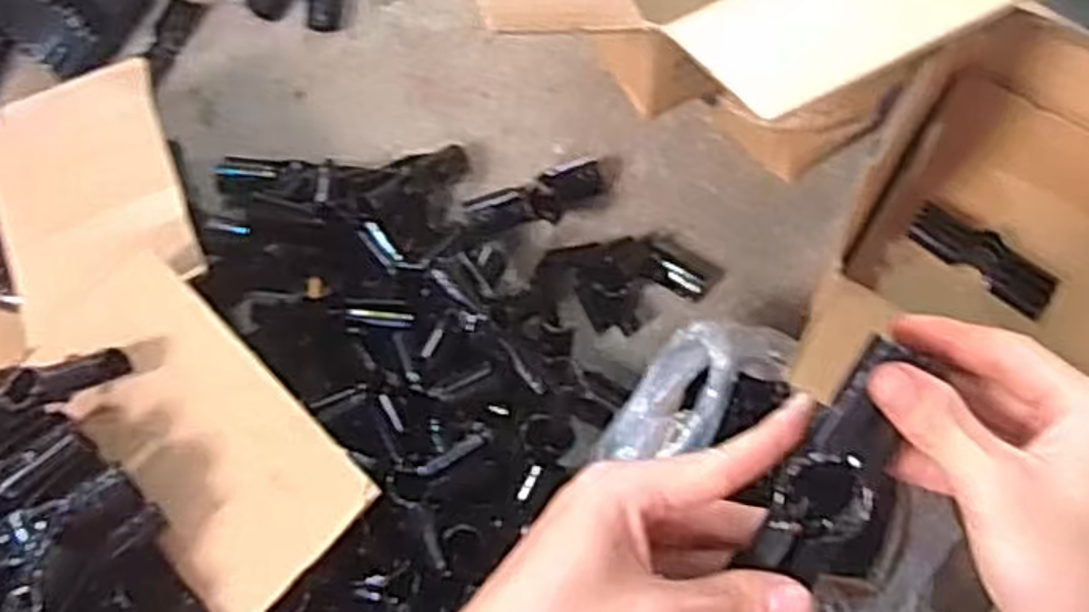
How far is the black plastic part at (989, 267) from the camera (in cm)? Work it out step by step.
Edges: (916, 212), (1051, 303)
True span ≈ 14.0 cm
Span in the image = √((1051 - 916)² + (303 - 212)²) = 163 px
Focal length ≈ 1040 px
Depth = focal length · true span / span in the image = 1040 · 14.0 / 163 = 89.3 cm
